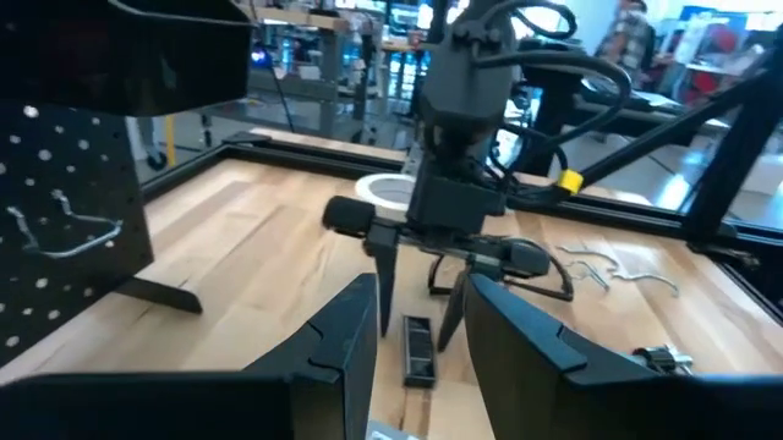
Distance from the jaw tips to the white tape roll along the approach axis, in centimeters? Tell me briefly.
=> 41.3 centimetres from the fingertips.
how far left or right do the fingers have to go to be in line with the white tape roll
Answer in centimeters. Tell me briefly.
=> Approximately 2.5 centimetres left.
